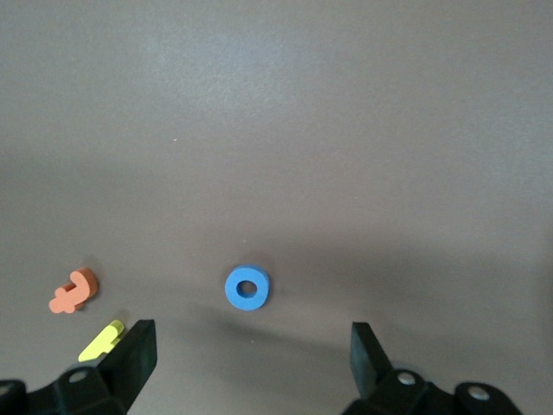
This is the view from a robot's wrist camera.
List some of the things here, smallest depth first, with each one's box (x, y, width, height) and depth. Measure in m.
- blue ring: [225, 264, 45, 47]; 0.187 m
- orange foam piece: [49, 267, 50, 47]; 0.194 m
- yellow foam piece: [78, 320, 46, 42]; 0.197 m

